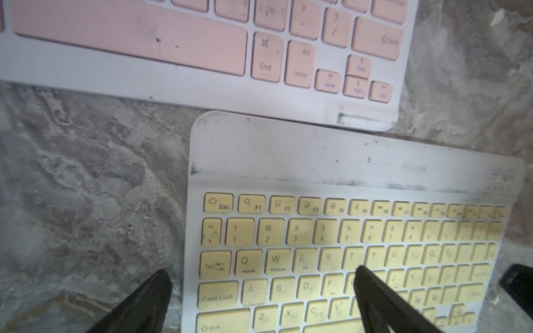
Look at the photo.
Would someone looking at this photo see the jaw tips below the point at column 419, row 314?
No.
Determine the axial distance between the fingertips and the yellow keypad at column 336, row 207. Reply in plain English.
For the fingertips to be even with the yellow keypad at column 336, row 207, the arm must advance 0.9 inches.
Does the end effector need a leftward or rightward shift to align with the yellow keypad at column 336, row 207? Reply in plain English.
The lateral correction needed for the yellow keypad at column 336, row 207 is to the right.
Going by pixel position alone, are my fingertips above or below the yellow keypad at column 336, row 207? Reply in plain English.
In the picture, the fingertips are below the yellow keypad at column 336, row 207.
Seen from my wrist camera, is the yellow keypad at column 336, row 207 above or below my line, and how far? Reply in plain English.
For the arm to point straight at the yellow keypad at column 336, row 207, its up/down shift in the gripper's own frame is 0.9 inches up.
